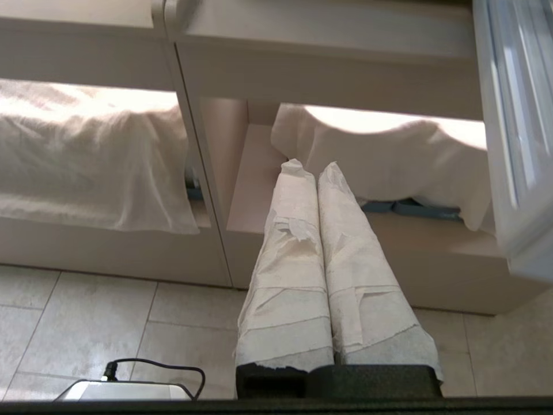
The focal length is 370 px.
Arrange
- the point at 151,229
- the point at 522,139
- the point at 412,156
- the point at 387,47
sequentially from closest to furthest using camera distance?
1. the point at 522,139
2. the point at 387,47
3. the point at 412,156
4. the point at 151,229

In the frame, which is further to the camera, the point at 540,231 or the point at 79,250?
the point at 79,250

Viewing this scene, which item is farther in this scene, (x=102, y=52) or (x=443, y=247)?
(x=443, y=247)

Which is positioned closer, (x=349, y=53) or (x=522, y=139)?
(x=522, y=139)

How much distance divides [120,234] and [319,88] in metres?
0.671

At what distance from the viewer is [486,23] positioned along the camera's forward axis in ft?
1.237

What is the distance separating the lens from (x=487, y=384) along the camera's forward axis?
1.062m

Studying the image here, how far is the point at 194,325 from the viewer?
1142 millimetres

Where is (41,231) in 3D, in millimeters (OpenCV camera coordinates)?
(-607, 62, 967)

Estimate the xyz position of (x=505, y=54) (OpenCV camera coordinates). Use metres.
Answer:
(0.204, -0.136, 0.326)

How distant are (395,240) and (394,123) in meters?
0.279

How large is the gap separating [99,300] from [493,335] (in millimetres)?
1238

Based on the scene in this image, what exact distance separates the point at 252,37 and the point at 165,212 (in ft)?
1.681

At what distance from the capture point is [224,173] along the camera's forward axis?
2.589 feet

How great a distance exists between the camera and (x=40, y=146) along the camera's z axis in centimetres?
82.1

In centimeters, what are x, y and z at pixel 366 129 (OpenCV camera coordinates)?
(17.0, -14.8, 70.9)

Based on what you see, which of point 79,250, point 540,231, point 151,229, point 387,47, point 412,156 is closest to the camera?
point 540,231

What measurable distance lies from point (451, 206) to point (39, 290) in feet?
4.055

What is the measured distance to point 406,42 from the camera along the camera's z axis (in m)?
0.440

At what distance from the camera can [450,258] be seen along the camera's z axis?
33.76 inches

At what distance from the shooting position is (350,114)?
71.8 centimetres

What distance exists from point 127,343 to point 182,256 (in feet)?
1.155

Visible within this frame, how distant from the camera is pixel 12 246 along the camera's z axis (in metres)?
1.076
